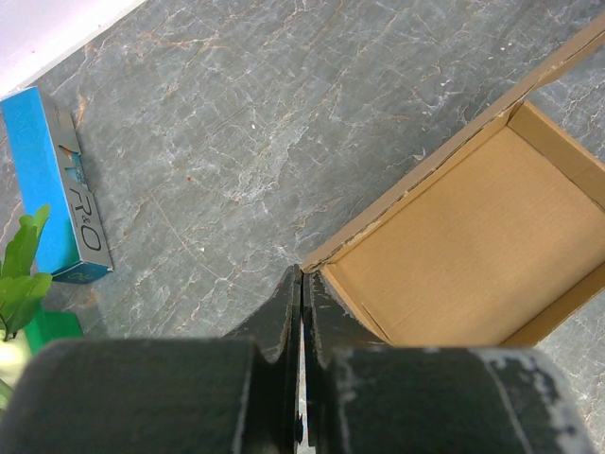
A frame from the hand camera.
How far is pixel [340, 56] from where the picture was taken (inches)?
Roughly 13.9 in.

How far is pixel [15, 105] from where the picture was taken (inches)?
Roughly 13.7 in.

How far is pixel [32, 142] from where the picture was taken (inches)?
Roughly 13.3 in.

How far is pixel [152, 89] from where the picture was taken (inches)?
Roughly 15.3 in.

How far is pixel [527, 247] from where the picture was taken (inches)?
Roughly 11.3 in.

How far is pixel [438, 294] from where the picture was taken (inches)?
Roughly 11.5 in.

